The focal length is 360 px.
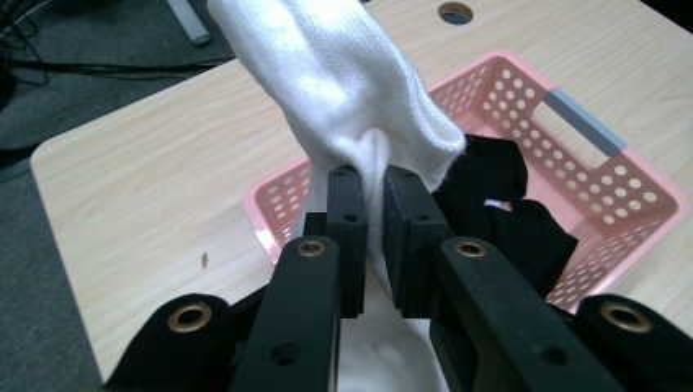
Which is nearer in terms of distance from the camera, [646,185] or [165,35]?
[646,185]

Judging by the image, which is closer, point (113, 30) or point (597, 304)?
point (597, 304)

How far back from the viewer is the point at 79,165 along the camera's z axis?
1.236ft

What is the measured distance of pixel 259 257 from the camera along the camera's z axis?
0.337 meters

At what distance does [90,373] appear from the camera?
0.868 metres

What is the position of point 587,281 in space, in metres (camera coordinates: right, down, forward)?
(0.182, 0.065, 0.266)

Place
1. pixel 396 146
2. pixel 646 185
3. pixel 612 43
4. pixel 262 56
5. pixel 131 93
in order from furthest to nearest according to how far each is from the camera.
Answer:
pixel 131 93 > pixel 612 43 > pixel 646 185 > pixel 396 146 > pixel 262 56

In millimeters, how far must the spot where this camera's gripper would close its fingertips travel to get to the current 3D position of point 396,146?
24

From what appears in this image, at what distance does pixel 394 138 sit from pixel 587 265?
27.8 cm

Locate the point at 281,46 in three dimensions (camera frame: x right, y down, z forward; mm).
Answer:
(-19, -43, 101)

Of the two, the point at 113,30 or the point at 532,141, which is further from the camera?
the point at 113,30

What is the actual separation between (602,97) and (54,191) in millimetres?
634

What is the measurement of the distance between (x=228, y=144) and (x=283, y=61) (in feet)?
1.020

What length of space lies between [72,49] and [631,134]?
1.707 metres

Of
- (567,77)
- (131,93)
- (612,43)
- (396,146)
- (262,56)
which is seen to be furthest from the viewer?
(131,93)

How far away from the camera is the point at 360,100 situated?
0.370 ft

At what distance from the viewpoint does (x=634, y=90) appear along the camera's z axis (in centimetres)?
44.3

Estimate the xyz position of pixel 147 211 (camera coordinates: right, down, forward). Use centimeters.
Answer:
(-20.0, 1.5, 35.5)

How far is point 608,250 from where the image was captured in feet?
0.999

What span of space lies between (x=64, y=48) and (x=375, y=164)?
1.706 metres

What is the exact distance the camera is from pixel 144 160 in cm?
38.0

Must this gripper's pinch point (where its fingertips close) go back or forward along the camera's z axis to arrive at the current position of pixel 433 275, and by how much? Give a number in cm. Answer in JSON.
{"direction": "back", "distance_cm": 2.9}

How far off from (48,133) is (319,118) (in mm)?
1453

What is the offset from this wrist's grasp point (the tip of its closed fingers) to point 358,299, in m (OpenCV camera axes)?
(-0.007, 0.023, -0.025)

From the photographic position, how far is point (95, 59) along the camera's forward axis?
1.307 m

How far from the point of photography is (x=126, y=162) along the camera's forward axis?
0.379 meters

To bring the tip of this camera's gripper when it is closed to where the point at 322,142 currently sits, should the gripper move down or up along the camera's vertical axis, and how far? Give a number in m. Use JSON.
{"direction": "up", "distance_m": 0.019}
